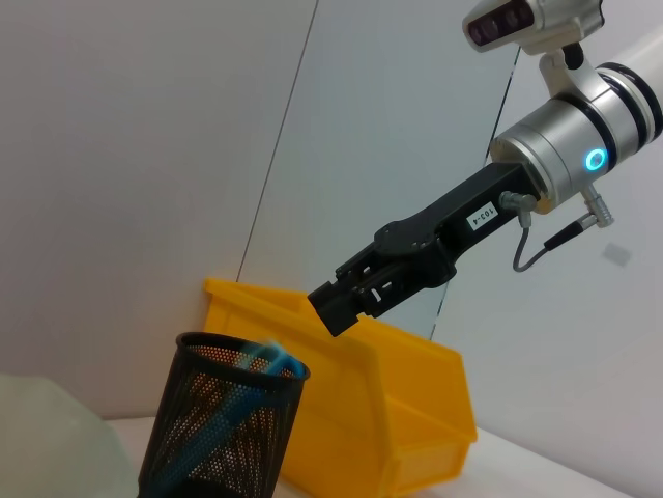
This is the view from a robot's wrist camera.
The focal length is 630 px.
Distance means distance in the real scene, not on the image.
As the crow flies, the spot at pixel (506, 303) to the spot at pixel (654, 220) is 20 centimeters.
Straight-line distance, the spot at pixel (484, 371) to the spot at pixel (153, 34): 61 centimeters.
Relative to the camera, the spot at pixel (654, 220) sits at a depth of 75 centimeters.
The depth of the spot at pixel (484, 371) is 84 centimeters.
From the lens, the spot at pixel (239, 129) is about 53 centimeters away.
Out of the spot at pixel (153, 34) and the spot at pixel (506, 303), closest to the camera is the spot at pixel (153, 34).
